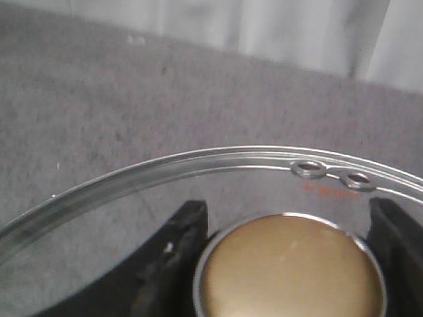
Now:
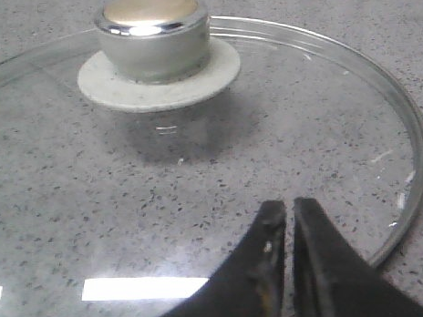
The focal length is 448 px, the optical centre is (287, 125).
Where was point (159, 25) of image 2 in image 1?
out of view
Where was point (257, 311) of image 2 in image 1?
on the gripper
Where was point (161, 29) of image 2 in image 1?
out of view
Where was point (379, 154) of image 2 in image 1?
out of view
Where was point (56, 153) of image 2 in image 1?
out of view
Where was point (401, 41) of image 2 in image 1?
out of view
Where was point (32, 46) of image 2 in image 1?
hidden
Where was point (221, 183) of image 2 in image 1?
out of view
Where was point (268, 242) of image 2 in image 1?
on the gripper
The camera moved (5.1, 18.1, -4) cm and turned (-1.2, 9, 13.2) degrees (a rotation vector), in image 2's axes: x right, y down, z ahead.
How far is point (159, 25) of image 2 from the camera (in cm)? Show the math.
Match in image 1: out of view, so can't triangulate
Depth by eye ~ 17.6 cm
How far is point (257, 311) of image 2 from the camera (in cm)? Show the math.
Match in image 1: it moves with the camera, so can't triangulate
Depth by eye ~ 6.4 cm
